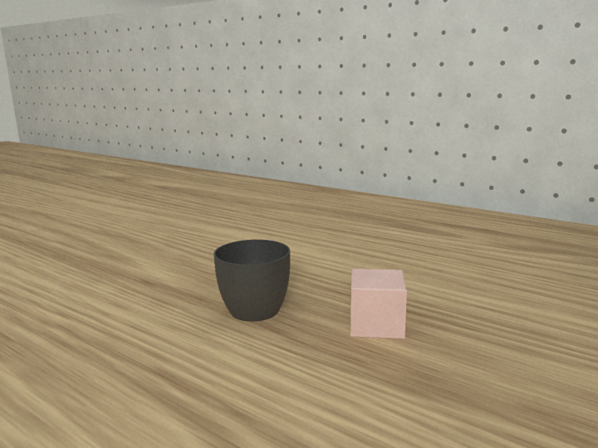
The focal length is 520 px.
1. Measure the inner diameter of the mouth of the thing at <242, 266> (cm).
approx. 6.4 centimetres
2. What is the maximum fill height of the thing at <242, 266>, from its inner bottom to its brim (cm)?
approx. 5.3 centimetres
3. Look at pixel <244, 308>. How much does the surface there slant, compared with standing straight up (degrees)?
approx. 18 deg
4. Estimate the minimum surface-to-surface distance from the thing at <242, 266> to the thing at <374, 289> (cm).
approx. 5.5 centimetres
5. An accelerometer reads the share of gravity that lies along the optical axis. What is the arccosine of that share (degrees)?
approx. 73 deg
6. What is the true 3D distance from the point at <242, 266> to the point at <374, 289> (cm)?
approx. 10.9 centimetres
